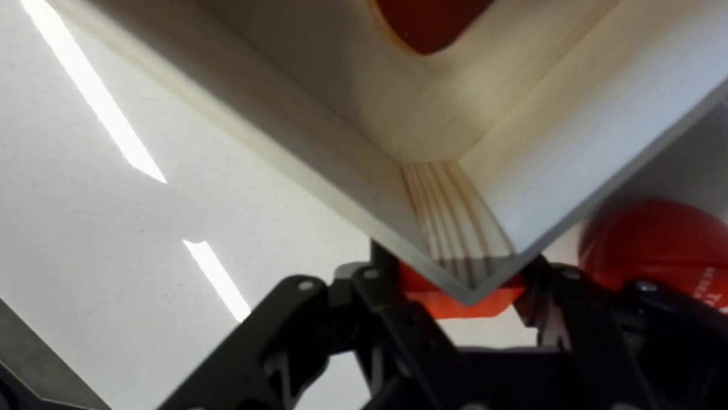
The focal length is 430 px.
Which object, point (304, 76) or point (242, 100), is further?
point (304, 76)

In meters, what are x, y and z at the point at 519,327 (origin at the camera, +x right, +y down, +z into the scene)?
(0.072, 0.056, 0.196)

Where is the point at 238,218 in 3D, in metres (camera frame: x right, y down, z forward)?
(-0.047, 0.005, 0.160)

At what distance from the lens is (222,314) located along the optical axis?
7.13 inches

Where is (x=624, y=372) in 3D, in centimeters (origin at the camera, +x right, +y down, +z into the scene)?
(4.8, 3.1, 7.8)

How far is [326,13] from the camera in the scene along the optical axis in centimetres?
12.8

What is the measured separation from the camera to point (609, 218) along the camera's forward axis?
0.543 feet

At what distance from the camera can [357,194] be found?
0.318 ft

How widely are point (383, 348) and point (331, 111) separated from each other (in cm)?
7.8

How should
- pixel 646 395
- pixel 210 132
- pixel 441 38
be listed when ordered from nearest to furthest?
pixel 646 395 < pixel 441 38 < pixel 210 132

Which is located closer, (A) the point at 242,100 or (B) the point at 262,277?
(A) the point at 242,100

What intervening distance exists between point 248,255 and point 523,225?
10.7cm

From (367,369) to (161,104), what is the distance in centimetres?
10.5

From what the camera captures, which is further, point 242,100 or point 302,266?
point 302,266

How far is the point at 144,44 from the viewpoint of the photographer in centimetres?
7.7

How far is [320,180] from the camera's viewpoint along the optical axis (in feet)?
0.290

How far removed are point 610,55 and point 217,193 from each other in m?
0.133

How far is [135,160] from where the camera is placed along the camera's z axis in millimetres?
148

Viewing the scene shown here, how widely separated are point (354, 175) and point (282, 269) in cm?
8.1

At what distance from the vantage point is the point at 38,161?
146 millimetres

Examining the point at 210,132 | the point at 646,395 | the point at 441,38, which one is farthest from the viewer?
the point at 210,132

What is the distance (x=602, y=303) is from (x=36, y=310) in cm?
20.4

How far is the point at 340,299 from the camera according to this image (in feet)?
0.398
